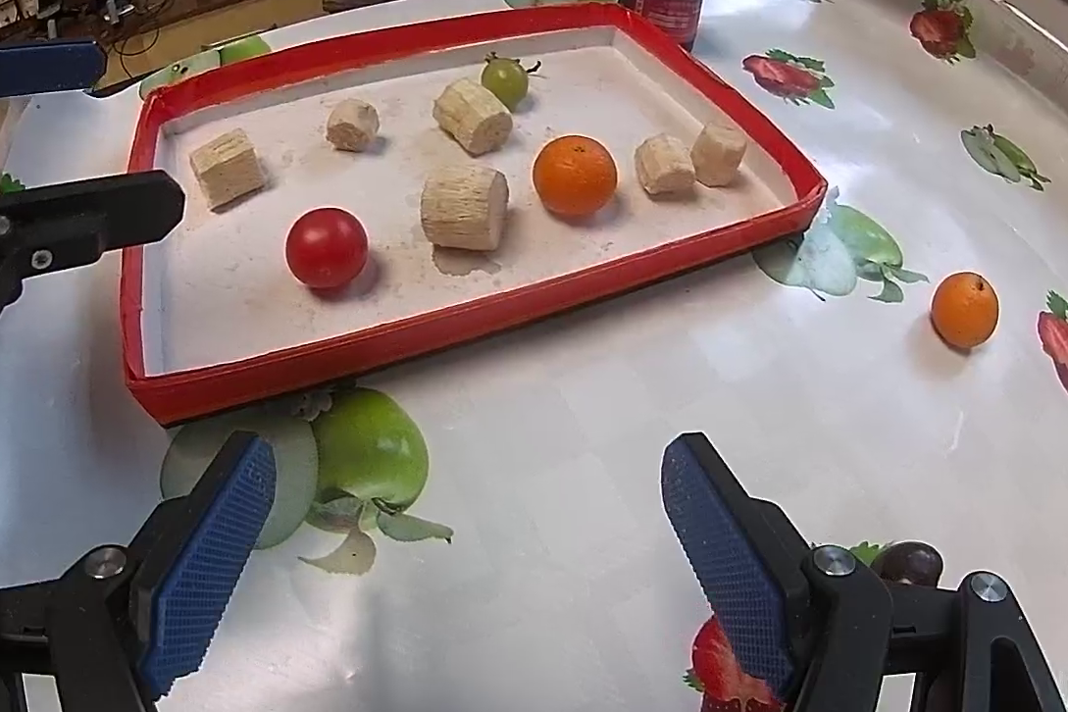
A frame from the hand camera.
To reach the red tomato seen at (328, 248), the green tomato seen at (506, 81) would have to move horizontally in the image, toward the left.
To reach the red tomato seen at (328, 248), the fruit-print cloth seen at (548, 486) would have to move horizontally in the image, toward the left.
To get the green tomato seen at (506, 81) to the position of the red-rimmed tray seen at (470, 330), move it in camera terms 2.0 cm to the left, 12.2 cm down and 10.1 cm back.
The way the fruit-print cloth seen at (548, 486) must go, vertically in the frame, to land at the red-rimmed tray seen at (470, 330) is up.
